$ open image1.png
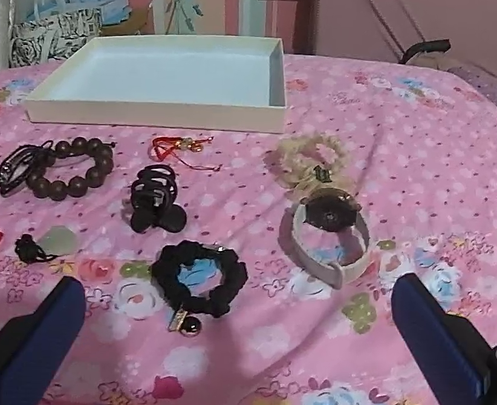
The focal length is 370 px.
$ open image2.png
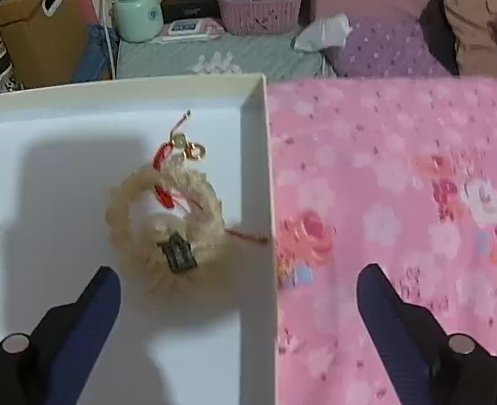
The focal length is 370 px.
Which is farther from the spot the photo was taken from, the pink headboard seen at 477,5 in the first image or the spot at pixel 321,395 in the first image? The pink headboard seen at 477,5 in the first image.
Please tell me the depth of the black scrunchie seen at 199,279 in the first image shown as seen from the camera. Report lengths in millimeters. Around 263mm.
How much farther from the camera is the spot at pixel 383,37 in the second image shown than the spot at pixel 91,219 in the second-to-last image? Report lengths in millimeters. 389mm.
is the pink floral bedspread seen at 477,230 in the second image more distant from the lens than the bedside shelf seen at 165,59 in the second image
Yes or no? No.
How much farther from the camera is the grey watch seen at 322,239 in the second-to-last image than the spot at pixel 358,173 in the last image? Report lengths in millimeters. 59mm.
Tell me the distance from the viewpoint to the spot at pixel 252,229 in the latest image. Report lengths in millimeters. Around 225mm.
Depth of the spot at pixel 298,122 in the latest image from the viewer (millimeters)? Around 265mm.
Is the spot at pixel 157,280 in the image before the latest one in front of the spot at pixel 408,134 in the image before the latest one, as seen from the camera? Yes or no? Yes.
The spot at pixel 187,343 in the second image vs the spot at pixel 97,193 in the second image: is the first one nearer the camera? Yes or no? Yes.
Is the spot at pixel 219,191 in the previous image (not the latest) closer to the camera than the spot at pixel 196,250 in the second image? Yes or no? No.
